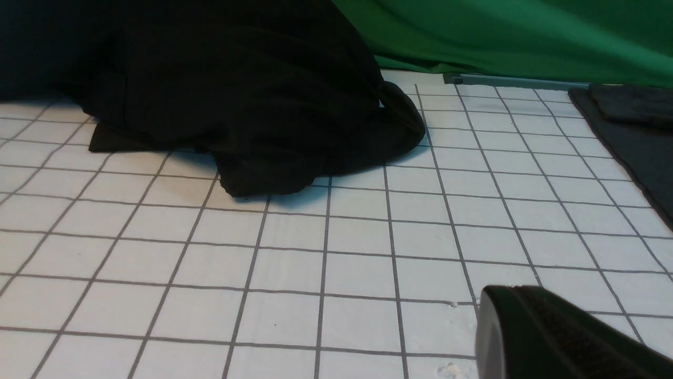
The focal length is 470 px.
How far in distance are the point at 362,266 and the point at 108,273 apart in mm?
169

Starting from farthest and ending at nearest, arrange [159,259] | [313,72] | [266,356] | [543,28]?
[543,28], [313,72], [159,259], [266,356]

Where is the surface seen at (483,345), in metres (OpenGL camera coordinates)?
(0.034, -0.035, -0.110)

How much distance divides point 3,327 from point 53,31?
11.05 inches

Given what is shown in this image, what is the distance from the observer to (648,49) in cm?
59.2

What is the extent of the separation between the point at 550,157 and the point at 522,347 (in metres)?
0.42

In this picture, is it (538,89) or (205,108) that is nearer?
(205,108)

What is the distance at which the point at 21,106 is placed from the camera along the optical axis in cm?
49.8

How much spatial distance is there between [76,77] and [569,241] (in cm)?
46.3

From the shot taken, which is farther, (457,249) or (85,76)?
(85,76)

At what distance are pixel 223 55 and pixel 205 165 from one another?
9.8 cm

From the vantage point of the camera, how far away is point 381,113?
46.9 cm

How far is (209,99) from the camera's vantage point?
387 millimetres

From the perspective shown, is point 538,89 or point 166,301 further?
point 538,89

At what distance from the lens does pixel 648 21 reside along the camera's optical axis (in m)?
0.57

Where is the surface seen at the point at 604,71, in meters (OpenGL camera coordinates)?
(0.335, 0.156, -0.601)

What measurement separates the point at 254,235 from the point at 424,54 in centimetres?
37.0

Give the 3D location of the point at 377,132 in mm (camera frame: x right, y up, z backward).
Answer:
(36, 59, -445)

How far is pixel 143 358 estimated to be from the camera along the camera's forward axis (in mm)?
265

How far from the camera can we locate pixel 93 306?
0.29m

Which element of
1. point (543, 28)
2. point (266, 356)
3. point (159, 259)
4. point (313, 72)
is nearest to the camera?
point (266, 356)

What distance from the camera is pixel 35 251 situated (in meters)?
0.33

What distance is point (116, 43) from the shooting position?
422 millimetres
